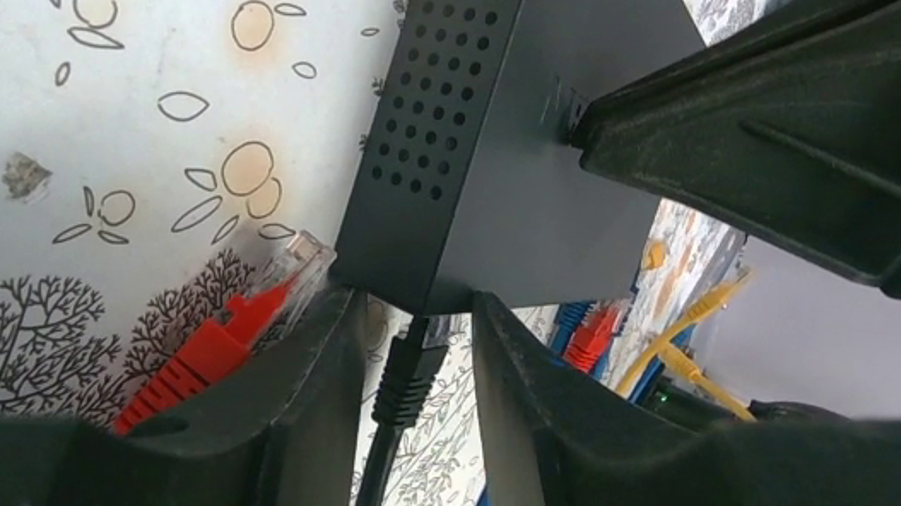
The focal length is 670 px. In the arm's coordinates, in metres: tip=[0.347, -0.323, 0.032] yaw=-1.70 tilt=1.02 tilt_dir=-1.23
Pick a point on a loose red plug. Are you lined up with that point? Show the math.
Loose red plug: at (248, 327)
Spot straight below the gripper: (366, 282)
Offset right in the picture ≈ -0.043 m
Offset up in the picture ≈ 0.017 m, after correcting for the viewing angle (in raw pixels, the point is below the landing spot)
Picture right, in the arm's axes = (cos(yaw), sin(yaw)) = (cos(-1.70), sin(-1.70)) = (-0.129, -0.992)
Picture up, in the arm's axes = (-sin(yaw), cos(yaw)) = (0.992, -0.129)
Move = offset right × picture right + offset up × picture up = -0.043 × (-0.129, -0.992) + 0.017 × (0.992, -0.129) = (0.022, 0.040) m
New position = tip + move = (0.347, -0.323) + (0.022, 0.040) = (0.369, -0.283) m
Length of the move = √(0.022² + 0.040²) = 0.046 m
Lined up (within 0.02 m)? 0.046 ≥ 0.02, so no
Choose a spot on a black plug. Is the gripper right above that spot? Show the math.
Black plug: at (409, 378)
Spot straight below the gripper: (366, 282)
Offset right in the picture ≈ -0.004 m
Offset up in the picture ≈ -0.019 m
Picture right, in the arm's axes = (cos(yaw), sin(yaw)) = (cos(-1.70), sin(-1.70)) = (-0.129, -0.992)
Picture up, in the arm's axes = (-sin(yaw), cos(yaw)) = (0.992, -0.129)
Move = offset right × picture right + offset up × picture up = -0.004 × (-0.129, -0.992) + (-0.019) × (0.992, -0.129) = (-0.018, 0.006) m
New position = tip + move = (0.347, -0.323) + (-0.018, 0.006) = (0.329, -0.317) m
Length of the move = √((-0.018)² + 0.006²) = 0.019 m
Lined up (within 0.02 m)? 0.019 < 0.02, so yes
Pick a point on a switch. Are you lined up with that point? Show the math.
Switch: at (522, 96)
Spot straight below the gripper: (366, 282)
Offset right in the picture ≈ 0.021 m
Offset up in the picture ≈ 0.044 m
Picture right, in the arm's axes = (cos(yaw), sin(yaw)) = (cos(-1.70), sin(-1.70)) = (-0.129, -0.992)
Picture up, in the arm's axes = (-sin(yaw), cos(yaw)) = (0.992, -0.129)
Move = offset right × picture right + offset up × picture up = 0.021 × (-0.129, -0.992) + 0.044 × (0.992, -0.129) = (0.041, -0.027) m
New position = tip + move = (0.347, -0.323) + (0.041, -0.027) = (0.388, -0.350) m
Length of the move = √(0.041² + (-0.027)²) = 0.049 m
Lined up (within 0.02 m)? 0.049 ≥ 0.02, so no
